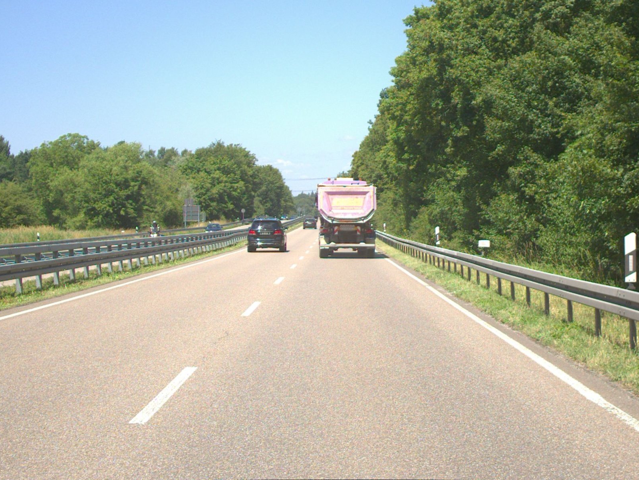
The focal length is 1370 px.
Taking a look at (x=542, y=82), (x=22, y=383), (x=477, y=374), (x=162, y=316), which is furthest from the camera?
(x=542, y=82)

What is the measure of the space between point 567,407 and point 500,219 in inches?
1568

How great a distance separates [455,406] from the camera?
37.1 ft

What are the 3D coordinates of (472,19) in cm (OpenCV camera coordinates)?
(540, -775, 4825)

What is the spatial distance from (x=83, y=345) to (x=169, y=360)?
210 cm

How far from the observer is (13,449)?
913cm

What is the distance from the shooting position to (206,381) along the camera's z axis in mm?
12911

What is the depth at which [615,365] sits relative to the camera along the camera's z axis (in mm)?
14010

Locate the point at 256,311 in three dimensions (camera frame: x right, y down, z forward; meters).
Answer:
(-1.06, 1.18, 22.98)

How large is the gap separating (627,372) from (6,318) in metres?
10.9

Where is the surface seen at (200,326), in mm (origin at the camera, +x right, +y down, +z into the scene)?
(-1715, 1232, 19781)

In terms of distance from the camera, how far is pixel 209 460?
344 inches

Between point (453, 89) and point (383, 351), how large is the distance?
33134 millimetres

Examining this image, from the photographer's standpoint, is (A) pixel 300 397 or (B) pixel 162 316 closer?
(A) pixel 300 397

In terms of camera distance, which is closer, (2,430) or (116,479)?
(116,479)

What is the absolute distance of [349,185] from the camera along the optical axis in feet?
191

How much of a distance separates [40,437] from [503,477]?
3.37 metres

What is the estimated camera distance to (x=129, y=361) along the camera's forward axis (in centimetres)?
1478

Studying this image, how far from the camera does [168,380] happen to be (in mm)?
12926

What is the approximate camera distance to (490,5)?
47099 millimetres

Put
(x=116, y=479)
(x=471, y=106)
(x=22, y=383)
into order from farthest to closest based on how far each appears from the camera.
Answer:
(x=471, y=106)
(x=22, y=383)
(x=116, y=479)

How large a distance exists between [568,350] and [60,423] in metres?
7.71

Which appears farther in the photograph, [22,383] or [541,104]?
[541,104]
